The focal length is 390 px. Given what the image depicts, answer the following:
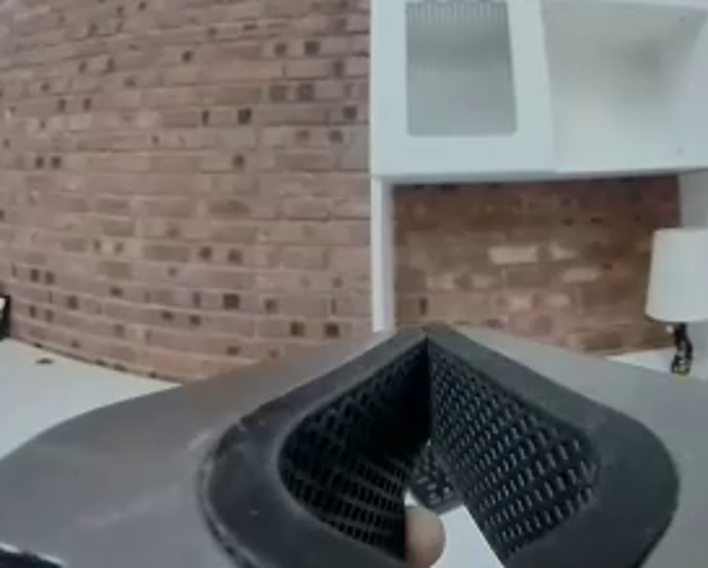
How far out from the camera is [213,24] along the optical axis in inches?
35.03

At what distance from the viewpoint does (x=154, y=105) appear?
3.159ft

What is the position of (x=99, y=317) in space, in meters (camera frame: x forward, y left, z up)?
(1.116, 0.728, -0.137)

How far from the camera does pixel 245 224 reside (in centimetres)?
98.1

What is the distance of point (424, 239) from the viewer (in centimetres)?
91.5

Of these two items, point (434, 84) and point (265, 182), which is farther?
point (265, 182)

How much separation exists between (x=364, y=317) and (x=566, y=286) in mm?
489

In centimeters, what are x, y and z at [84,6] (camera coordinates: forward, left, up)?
(94.8, 92.3, 79.4)

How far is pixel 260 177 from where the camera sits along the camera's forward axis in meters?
0.951

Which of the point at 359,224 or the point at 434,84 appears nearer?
the point at 434,84

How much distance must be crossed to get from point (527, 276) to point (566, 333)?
0.580 ft

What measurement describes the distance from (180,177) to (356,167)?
47.2 centimetres

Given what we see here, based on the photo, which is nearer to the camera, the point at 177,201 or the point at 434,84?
the point at 434,84

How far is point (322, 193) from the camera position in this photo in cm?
93.4

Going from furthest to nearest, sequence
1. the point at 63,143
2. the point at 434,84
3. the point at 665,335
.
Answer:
the point at 63,143, the point at 665,335, the point at 434,84

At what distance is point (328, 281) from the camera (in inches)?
38.43

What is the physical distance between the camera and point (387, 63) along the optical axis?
555 millimetres

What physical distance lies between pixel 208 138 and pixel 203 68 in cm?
19.5

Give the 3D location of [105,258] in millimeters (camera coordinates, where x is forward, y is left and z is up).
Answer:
(1076, 705, 33)

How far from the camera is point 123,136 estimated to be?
997 millimetres

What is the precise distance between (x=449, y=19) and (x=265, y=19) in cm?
58.6

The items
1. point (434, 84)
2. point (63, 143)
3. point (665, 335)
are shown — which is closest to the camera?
point (434, 84)

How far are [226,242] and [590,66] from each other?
3.232 ft
